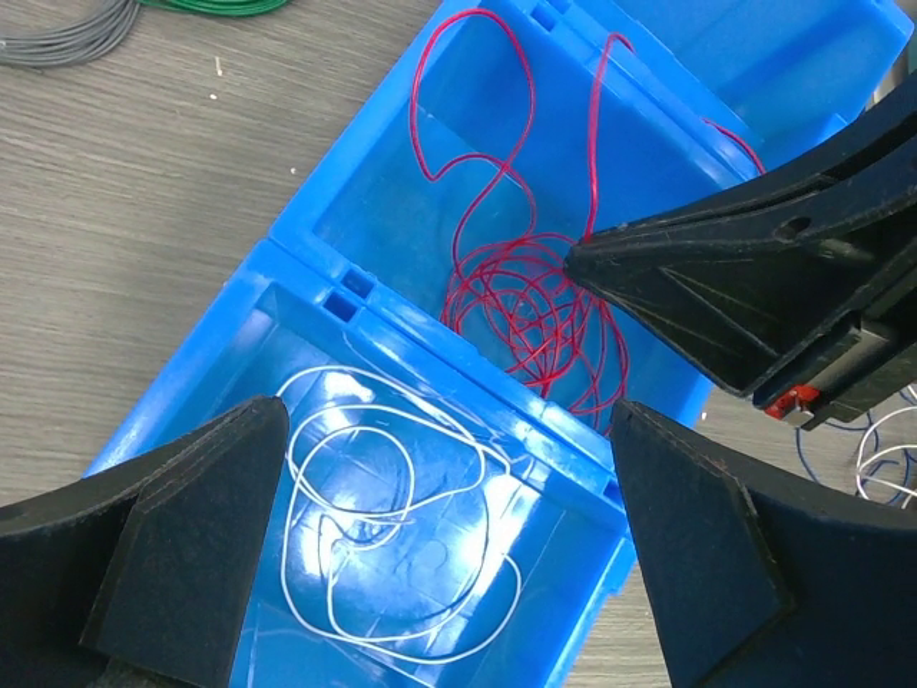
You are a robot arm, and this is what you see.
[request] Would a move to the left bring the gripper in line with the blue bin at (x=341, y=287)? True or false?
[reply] True.
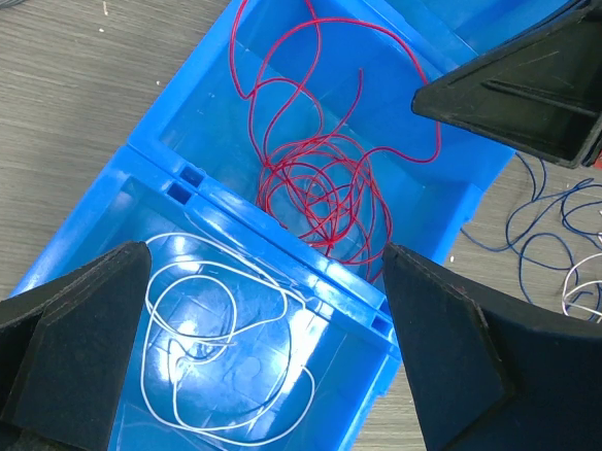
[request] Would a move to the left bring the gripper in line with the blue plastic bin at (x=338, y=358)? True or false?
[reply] False.
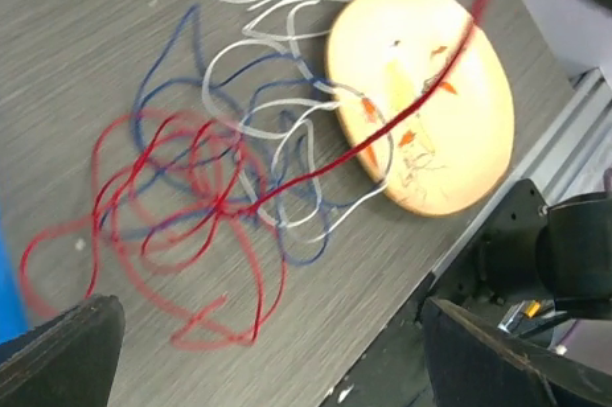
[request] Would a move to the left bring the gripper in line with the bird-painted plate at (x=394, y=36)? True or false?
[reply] False.
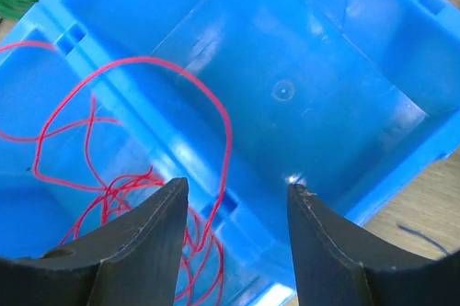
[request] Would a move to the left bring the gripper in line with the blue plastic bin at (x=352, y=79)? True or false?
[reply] False.
